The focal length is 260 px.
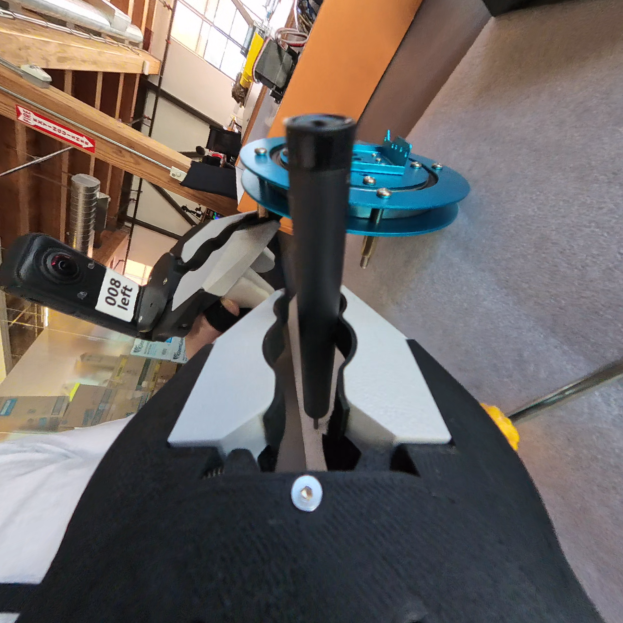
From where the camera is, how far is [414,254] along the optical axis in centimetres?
16.6

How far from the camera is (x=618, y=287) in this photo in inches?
3.32

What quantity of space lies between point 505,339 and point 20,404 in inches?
112.60

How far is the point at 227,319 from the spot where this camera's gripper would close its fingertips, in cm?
8.1

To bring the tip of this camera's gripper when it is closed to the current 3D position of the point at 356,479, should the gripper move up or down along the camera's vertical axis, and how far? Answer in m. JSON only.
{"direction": "down", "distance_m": 0.047}

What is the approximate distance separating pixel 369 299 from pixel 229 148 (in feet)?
11.665

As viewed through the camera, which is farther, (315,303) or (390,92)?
(390,92)

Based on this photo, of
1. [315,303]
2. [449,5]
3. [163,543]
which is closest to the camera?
[163,543]

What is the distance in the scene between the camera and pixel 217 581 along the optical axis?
0.040 meters

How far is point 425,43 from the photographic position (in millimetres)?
233

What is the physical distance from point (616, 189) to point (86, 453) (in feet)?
1.560

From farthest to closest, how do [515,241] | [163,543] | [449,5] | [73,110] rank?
[73,110] → [449,5] → [515,241] → [163,543]

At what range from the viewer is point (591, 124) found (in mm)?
105

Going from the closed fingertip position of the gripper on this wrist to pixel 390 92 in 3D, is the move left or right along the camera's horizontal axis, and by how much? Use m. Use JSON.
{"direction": "right", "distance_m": 0.081}

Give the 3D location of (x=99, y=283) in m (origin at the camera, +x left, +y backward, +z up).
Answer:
(0.167, -0.205, 0.022)

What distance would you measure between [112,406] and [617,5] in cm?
284.1

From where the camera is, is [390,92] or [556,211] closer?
[556,211]

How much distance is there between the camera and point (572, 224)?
0.100 m

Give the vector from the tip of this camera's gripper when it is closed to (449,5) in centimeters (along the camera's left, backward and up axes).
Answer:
(-11.7, -6.7, 24.4)

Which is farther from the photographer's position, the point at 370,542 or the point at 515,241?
the point at 515,241

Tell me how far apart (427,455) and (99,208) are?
6.699 meters

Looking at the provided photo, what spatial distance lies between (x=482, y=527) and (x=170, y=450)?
0.213ft

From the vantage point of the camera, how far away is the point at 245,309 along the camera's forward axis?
21.3 centimetres

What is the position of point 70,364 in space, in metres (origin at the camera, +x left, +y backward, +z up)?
(2.034, -2.207, -0.445)

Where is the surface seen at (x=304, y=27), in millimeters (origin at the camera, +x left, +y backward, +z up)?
(9, -361, 392)

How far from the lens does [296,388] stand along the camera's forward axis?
243 mm

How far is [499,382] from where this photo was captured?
105 millimetres
